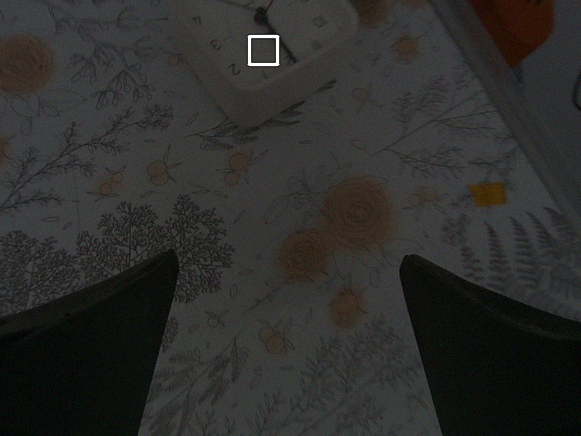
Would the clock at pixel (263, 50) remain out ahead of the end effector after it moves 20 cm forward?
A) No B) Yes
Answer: A
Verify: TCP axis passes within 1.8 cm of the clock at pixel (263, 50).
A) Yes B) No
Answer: B
